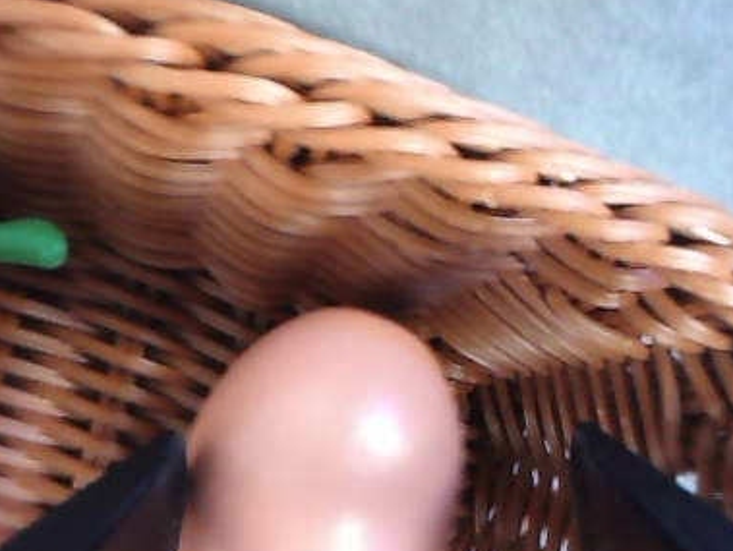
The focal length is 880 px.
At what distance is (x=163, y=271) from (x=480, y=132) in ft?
0.238

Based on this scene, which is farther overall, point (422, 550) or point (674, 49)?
point (674, 49)

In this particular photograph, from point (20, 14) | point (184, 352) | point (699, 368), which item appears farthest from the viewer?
point (184, 352)

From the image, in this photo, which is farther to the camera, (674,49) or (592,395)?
(674,49)

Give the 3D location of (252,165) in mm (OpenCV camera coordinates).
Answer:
(-16, -15, 122)

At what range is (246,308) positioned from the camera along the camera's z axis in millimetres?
165

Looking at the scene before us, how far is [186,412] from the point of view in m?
0.167

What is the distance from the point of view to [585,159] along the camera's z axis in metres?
0.117

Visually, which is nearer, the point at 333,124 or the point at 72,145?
the point at 333,124

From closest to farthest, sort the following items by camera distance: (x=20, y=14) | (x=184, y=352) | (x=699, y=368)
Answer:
(x=20, y=14)
(x=699, y=368)
(x=184, y=352)

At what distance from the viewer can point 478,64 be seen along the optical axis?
6.87 inches

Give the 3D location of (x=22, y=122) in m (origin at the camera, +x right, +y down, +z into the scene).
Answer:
(-0.049, -0.022, 0.126)

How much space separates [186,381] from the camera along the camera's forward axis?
0.544 ft

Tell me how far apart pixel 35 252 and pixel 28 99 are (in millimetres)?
22

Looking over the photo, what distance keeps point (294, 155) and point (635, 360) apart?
6.2 centimetres

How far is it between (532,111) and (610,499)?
9.2 cm

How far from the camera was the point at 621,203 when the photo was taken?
0.117 metres

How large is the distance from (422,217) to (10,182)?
7.2 cm

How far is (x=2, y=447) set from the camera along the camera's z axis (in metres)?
0.163

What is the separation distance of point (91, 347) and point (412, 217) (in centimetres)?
7.1

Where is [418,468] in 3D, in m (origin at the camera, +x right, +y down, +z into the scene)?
(0.008, 0.028, 0.130)

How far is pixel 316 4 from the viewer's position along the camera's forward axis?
0.560 feet

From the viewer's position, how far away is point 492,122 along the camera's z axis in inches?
4.54
